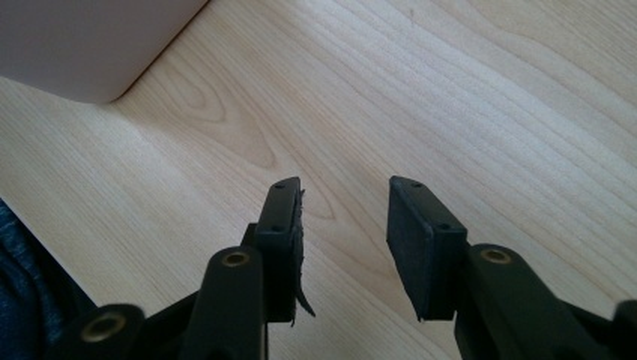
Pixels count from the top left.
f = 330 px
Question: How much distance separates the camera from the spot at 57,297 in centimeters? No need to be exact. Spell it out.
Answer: twenty-three centimetres

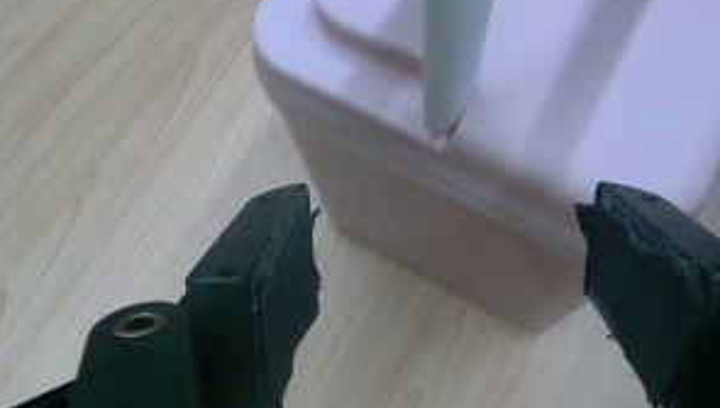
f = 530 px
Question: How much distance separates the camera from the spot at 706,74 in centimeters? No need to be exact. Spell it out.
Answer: sixteen centimetres

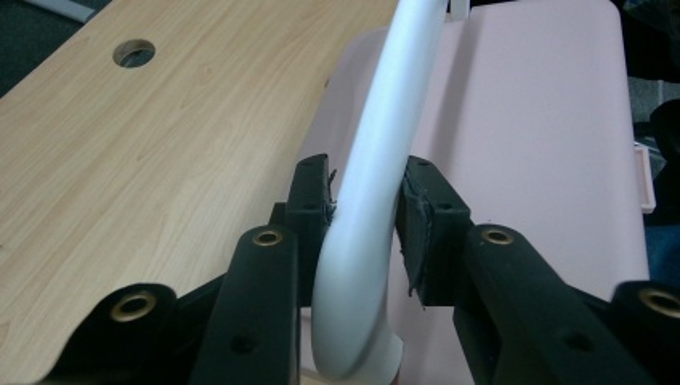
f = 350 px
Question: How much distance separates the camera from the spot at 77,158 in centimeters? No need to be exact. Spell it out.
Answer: thirty-six centimetres

